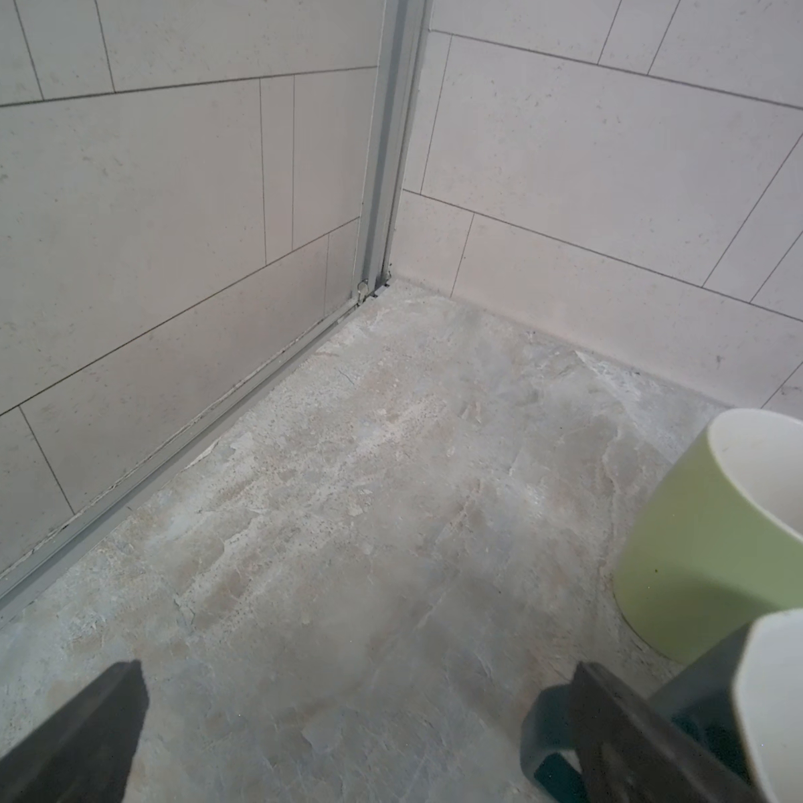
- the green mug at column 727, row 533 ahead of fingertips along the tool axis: 7.7 cm.
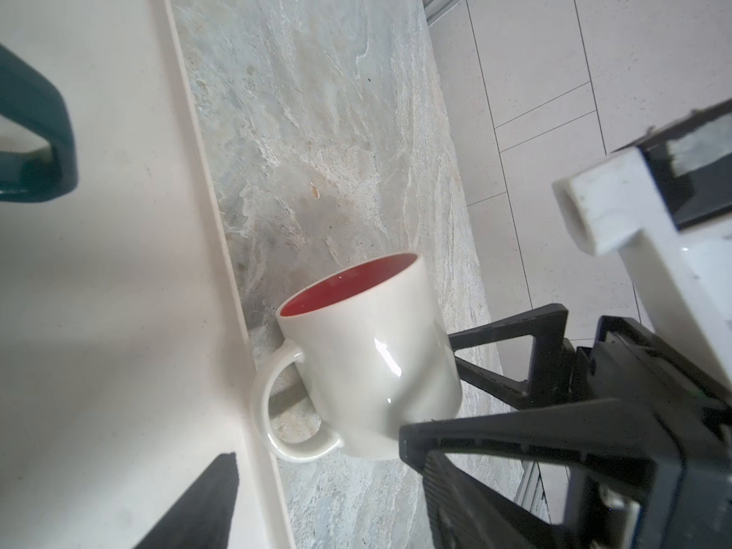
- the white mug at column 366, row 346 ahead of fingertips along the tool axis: 4.8 cm.
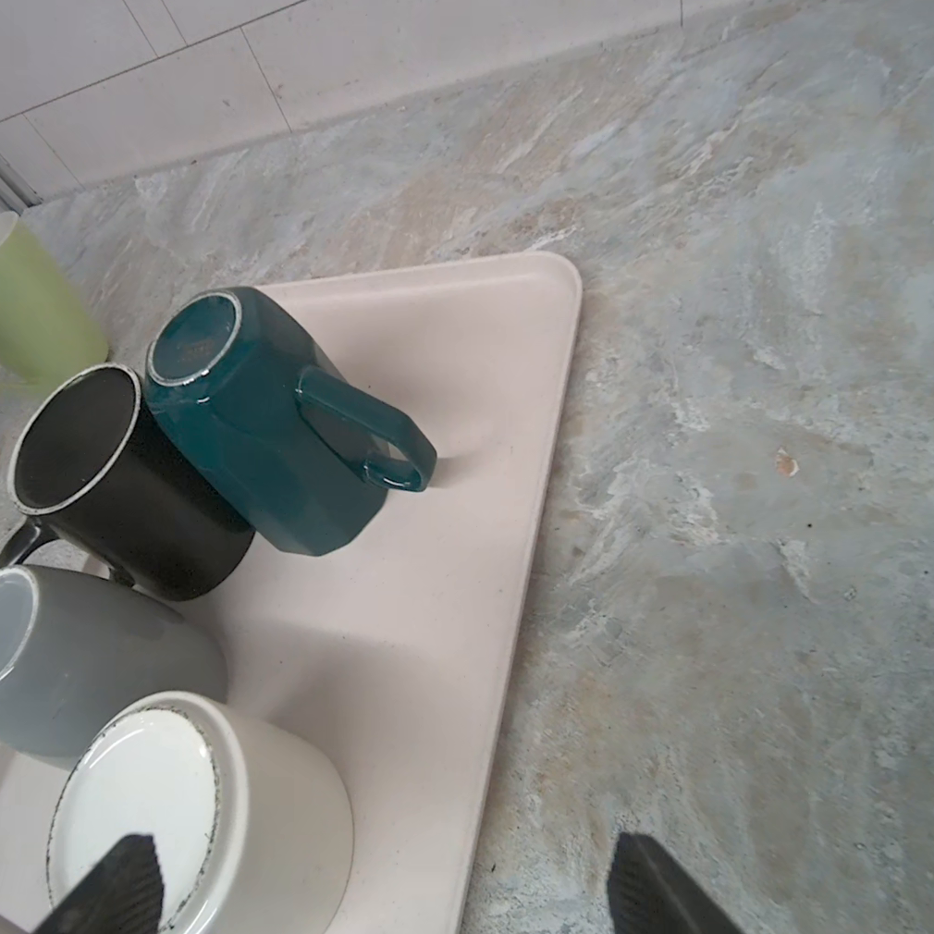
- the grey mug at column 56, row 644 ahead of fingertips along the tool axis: 13.3 cm.
